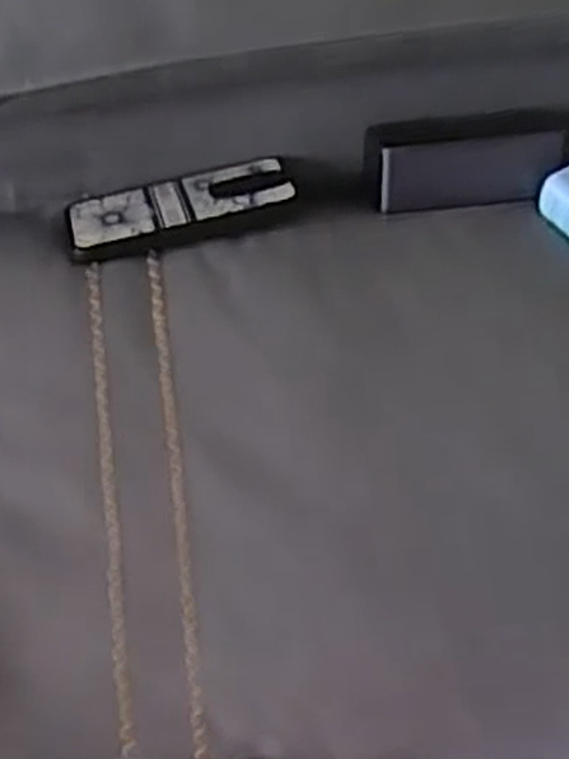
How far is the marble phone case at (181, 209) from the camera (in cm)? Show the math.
Endpoints: (67, 238), (298, 186)
Physical span ≈ 16.4 cm
Apparent span = √((298 − 67)² + (238 − 186)²) = 237 px
Focal length ≈ 1020 px
Distance = focal length × physical span ÷ apparent span = 1020 × 16.4 ÷ 237 = 70.6 cm
